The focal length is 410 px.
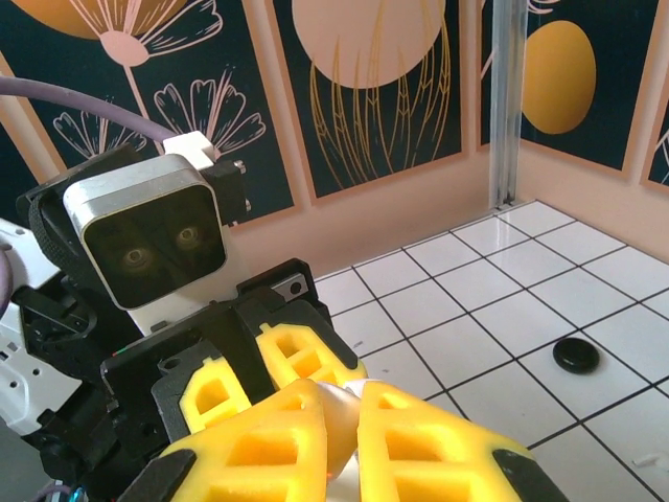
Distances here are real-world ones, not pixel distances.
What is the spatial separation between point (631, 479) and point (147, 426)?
0.43 meters

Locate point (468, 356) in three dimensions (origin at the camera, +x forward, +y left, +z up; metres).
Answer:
(0.532, -0.174, -0.130)

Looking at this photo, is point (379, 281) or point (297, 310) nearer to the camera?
point (297, 310)

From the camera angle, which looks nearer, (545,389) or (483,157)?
(545,389)

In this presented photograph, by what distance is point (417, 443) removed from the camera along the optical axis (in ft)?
0.23

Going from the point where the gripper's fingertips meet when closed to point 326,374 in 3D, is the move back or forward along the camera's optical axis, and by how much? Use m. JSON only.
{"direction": "forward", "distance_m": 0.047}

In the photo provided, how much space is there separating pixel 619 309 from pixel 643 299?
0.126 feet

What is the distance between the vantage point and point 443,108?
2.478 feet

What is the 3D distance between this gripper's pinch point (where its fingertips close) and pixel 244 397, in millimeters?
53

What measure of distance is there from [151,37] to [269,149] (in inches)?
8.79

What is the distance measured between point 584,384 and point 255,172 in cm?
55.1

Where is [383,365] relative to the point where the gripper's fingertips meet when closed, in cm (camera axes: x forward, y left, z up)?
(45.1, -6.2, -11.1)

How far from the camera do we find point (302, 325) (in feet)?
0.51

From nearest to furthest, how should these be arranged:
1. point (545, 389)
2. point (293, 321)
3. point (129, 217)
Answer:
point (129, 217) < point (293, 321) < point (545, 389)

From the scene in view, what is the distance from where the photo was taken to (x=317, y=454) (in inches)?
2.46

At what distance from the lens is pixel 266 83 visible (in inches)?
24.78

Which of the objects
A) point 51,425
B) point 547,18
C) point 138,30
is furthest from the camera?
point 547,18

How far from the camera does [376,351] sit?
0.57m

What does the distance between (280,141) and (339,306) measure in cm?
28.6

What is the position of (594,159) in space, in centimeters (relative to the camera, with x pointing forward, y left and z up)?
(66.5, -42.3, 15.6)

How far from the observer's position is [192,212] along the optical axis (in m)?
0.14

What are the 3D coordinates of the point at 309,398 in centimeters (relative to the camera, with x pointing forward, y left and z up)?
(8.2, 0.5, -2.8)

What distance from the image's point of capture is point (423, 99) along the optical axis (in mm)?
734

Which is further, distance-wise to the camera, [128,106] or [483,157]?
[483,157]

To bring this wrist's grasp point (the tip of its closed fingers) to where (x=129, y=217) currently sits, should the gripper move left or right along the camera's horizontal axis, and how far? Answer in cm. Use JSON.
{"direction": "left", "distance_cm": 6.3}

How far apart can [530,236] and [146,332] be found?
0.70m

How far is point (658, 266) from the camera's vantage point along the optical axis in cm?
60.1
